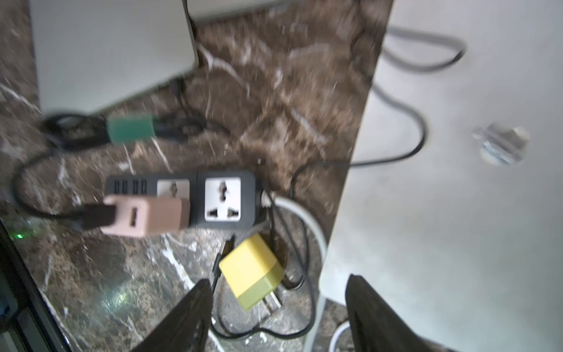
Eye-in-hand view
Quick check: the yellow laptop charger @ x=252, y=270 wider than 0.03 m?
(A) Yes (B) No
A
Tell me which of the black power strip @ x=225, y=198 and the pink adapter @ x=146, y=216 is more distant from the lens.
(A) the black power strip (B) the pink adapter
A
